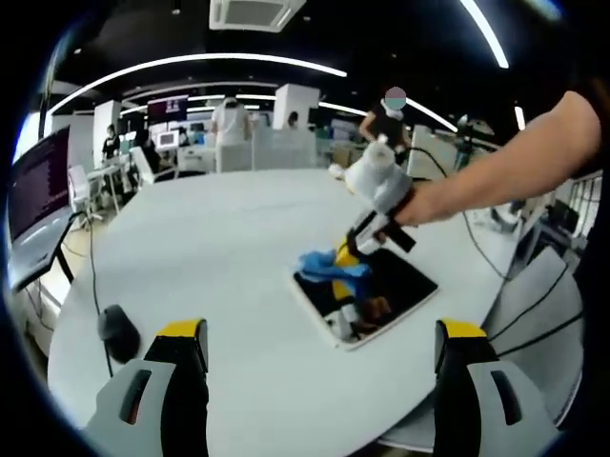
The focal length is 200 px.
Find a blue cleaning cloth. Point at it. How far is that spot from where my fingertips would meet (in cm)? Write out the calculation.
Where the fingertips would meet: pixel (311, 311), depth ≈ 12.4 cm
Blue cleaning cloth: pixel (316, 266), depth ≈ 33.2 cm
Forward = object depth − fingertip depth = 33.2 − 12.4 = 20.8 cm
Right of the fingertips ≈ 0.4 cm
Down from the fingertips ≈ 0.4 cm
Total distance = √(forward² + right² + down²) = √(20.8² + 0.4² + 0.4²) = 20.8 cm
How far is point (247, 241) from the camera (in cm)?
41.4
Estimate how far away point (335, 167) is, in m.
1.12
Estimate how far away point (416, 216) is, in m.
0.25
